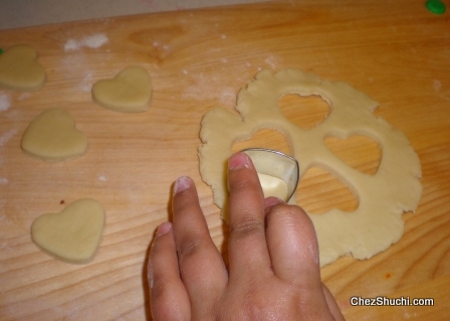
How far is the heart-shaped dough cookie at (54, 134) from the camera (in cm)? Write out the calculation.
Edge pixels: (21, 141), (87, 141)
Physical size ≈ 4.9 cm
Size in pixels = 87 − 21 = 66 px
Focal length ≈ 410 px
Depth = focal length × physical size / size in pixels = 410 × 4.9 / 66 = 30.4 cm
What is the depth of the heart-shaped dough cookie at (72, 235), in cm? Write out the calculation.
Edge pixels: (31, 230), (102, 230)
Physical size ≈ 4.8 cm
Size in pixels = 102 − 31 = 71 px
Depth = focal length × physical size / size in pixels = 410 × 4.8 / 71 = 27.7 cm
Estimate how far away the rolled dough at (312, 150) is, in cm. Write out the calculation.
Edge pixels: (199, 168), (421, 168)
Physical size ≈ 17.3 cm
Size in pixels = 421 − 199 = 222 px
Depth = focal length × physical size / size in pixels = 410 × 17.3 / 222 = 32.0 cm
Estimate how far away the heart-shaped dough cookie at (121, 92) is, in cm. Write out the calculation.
Edge pixels: (91, 89), (151, 89)
Physical size ≈ 4.8 cm
Size in pixels = 151 − 91 = 60 px
Depth = focal length × physical size / size in pixels = 410 × 4.8 / 60 = 32.8 cm
